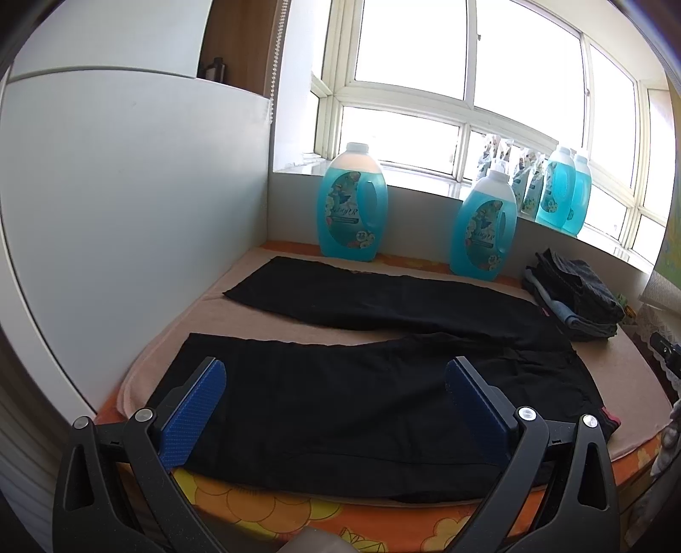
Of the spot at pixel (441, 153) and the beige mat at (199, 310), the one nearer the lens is the beige mat at (199, 310).
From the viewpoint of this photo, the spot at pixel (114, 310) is 9.2in away.
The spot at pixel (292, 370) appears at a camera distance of 11.7in.
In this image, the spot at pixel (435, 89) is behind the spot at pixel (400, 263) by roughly 14.5in.
